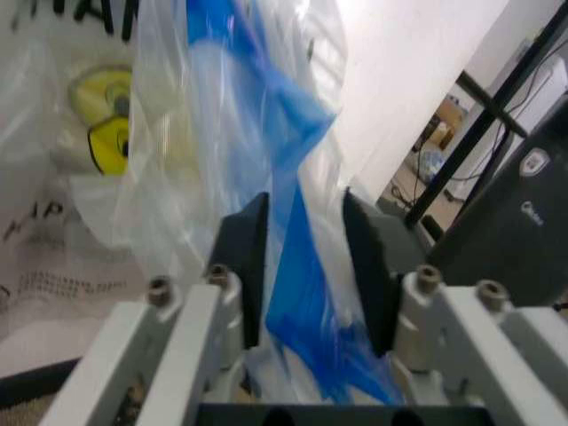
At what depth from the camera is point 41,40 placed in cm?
18.2

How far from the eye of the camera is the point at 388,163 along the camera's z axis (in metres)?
0.56

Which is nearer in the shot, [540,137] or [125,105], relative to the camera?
[125,105]

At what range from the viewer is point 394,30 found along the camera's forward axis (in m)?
0.37

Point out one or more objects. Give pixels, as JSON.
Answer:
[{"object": "blue strip", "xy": [302, 267]}]

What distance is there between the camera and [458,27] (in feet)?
1.44

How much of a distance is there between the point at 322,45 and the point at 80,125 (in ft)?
0.67

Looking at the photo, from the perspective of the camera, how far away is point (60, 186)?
239 millimetres

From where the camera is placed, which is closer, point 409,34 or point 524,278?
point 409,34

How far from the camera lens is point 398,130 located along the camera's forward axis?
51.2 cm

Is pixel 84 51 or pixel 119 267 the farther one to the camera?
pixel 119 267

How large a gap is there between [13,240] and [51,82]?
4.54 inches

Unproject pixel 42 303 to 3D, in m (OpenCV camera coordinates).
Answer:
(-0.242, 0.069, 0.288)

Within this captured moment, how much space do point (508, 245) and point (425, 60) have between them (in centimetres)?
34.4

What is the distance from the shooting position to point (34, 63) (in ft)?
0.60

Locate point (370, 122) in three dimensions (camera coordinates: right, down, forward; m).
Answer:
(0.140, -0.107, 0.456)

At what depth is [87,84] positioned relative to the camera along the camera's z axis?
0.21 m

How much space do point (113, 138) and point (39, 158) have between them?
0.164 ft
